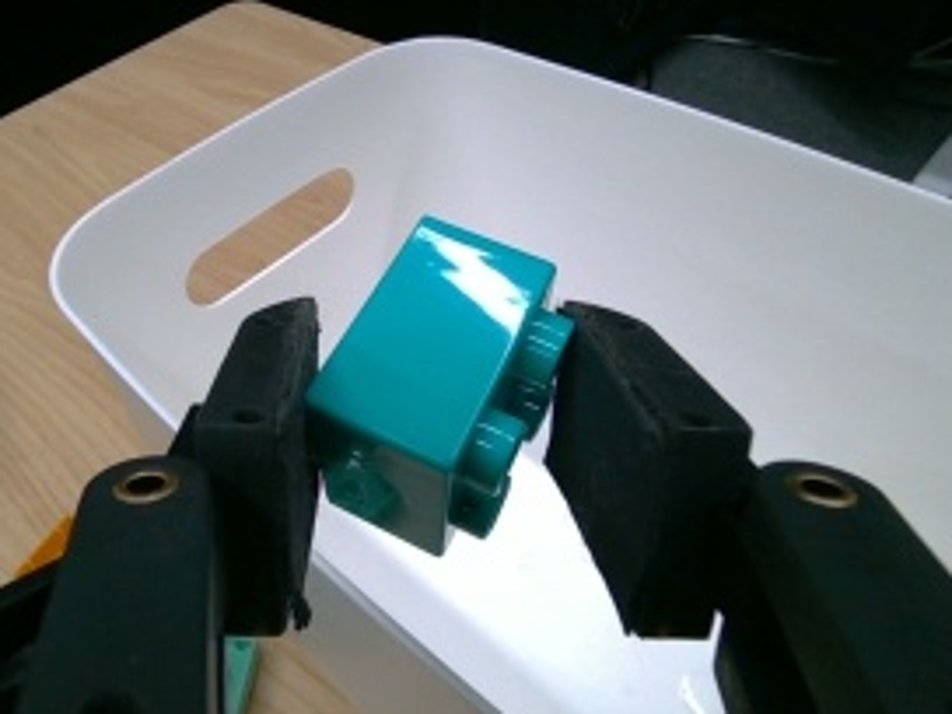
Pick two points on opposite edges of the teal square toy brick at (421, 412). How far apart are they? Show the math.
Real size ~ 4.0 cm
Edges: (371, 520), (499, 248)
Size in pixels = sqrt((499 - 371)**2 + (520 - 248)**2) = 301 px
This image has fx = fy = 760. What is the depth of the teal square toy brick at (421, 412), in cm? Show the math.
Depth = focal length * real size / size in pixels = 760 * 4.0 / 301 = 10.1 cm
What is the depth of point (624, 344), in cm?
8.9
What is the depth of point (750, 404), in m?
0.278
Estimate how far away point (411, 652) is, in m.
0.134
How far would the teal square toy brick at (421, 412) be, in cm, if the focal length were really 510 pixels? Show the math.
Depth = focal length * real size / size in pixels = 510 * 4.0 / 301 = 6.8 cm
